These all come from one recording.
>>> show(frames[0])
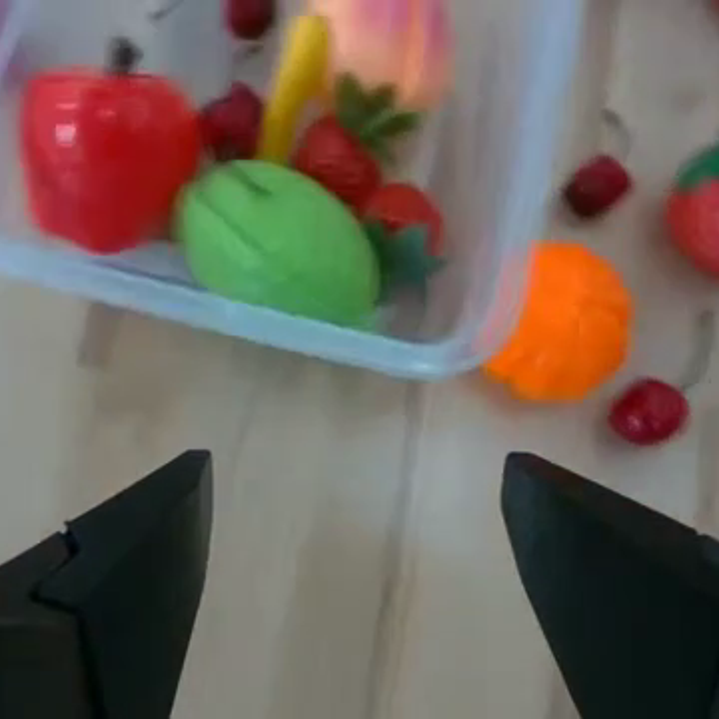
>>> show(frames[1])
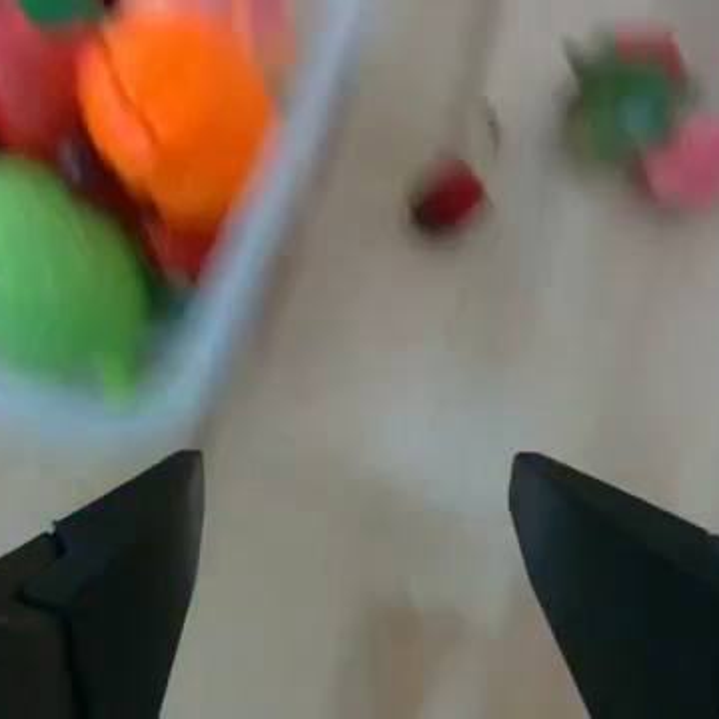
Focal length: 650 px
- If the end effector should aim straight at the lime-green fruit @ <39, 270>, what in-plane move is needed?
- It needs 0.076 m to the left and 0.023 m up.
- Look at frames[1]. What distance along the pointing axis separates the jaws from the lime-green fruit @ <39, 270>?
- About 0.063 m.
